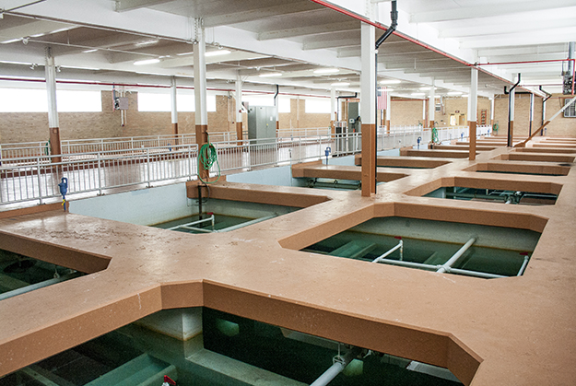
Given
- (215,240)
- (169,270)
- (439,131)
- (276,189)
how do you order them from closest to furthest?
(169,270), (215,240), (276,189), (439,131)

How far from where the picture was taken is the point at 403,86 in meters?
30.3

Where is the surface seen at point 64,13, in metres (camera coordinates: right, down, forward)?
(-4.11, -3.31, 8.62)

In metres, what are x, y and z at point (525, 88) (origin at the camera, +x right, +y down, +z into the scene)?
(15.01, -6.57, 29.53)

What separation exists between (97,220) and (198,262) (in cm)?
340

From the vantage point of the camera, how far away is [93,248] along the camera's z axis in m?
6.24

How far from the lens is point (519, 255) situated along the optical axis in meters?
8.84

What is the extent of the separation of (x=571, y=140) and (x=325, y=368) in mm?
31855

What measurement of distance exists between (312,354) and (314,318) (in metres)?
2.19

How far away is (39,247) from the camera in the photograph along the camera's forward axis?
670cm

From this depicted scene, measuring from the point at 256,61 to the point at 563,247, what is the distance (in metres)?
14.5

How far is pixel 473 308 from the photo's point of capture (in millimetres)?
4137

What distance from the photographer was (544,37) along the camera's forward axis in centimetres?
1342

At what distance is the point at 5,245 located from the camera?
7.26m

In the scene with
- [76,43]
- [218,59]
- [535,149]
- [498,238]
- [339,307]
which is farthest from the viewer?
[535,149]

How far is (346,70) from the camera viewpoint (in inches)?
778

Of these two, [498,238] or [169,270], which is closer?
[169,270]

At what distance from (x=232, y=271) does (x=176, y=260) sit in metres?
0.88

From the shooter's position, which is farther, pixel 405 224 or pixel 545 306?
pixel 405 224

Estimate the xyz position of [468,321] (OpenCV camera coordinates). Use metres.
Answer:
(1.49, 1.06, 3.86)

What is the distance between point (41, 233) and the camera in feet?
23.4

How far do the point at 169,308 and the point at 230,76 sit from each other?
18.6 m

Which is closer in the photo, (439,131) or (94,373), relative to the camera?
(94,373)
